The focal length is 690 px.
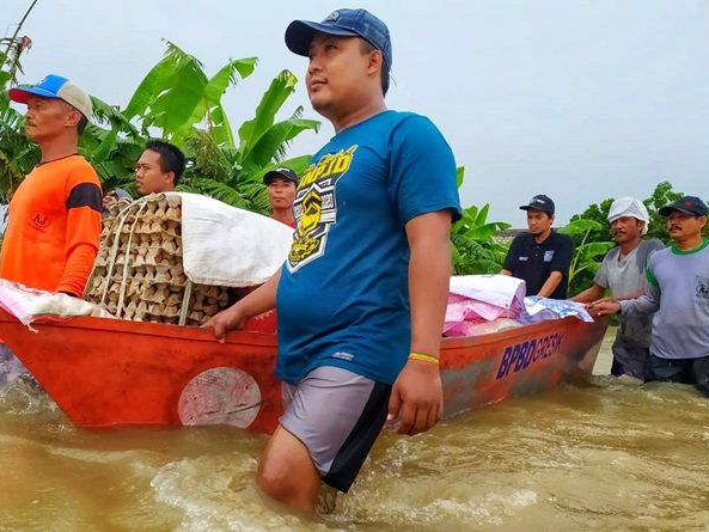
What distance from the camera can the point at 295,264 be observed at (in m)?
2.02

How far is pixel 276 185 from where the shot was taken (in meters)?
5.07

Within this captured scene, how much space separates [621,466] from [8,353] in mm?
2668

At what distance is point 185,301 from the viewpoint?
114 inches

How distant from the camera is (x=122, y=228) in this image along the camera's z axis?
3.01 metres

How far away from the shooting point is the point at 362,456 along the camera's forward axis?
1848mm

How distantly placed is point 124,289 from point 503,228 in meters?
13.9

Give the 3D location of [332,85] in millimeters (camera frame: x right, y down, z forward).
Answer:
(-63, -524, 1991)

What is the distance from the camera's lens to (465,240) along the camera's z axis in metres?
14.2

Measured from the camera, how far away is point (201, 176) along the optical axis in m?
10.6

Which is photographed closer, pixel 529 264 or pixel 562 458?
pixel 562 458

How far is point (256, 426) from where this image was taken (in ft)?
9.63

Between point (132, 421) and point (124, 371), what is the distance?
229 millimetres

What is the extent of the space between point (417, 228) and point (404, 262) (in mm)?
147

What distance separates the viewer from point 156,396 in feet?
8.92

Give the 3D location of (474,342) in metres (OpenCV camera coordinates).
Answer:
(0.63, 0.40, 3.62)

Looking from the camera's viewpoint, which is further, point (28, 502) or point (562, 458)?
point (562, 458)

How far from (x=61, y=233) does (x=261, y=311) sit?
1028 millimetres

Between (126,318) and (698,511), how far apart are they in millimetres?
2255

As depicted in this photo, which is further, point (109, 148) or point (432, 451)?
point (109, 148)

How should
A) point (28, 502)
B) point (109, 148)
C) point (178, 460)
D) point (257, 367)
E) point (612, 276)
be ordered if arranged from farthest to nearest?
point (109, 148), point (612, 276), point (257, 367), point (178, 460), point (28, 502)

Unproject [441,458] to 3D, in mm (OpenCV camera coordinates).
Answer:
(361, 796, 2842)

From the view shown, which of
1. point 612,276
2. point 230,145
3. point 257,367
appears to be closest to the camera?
point 257,367
